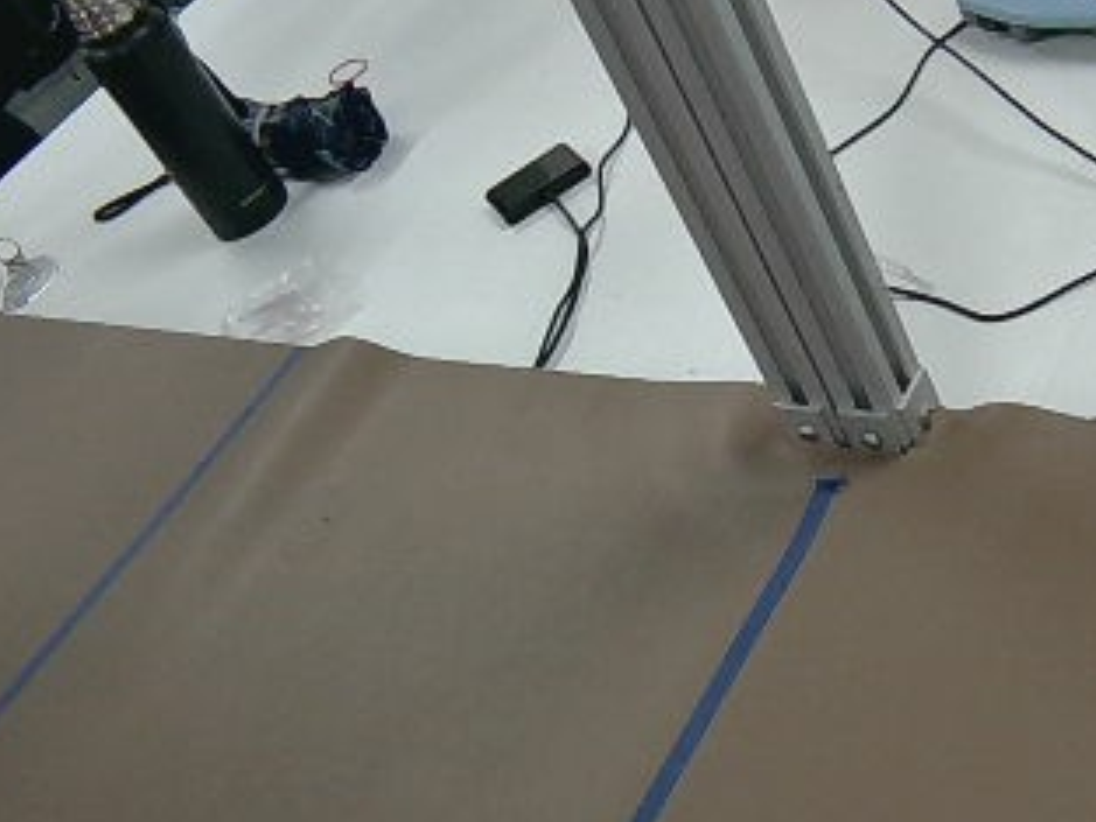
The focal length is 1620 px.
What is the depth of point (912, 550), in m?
0.660
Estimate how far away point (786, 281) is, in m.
0.646
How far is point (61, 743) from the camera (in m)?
0.786
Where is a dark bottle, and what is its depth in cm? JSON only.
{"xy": [138, 57], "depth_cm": 120.9}
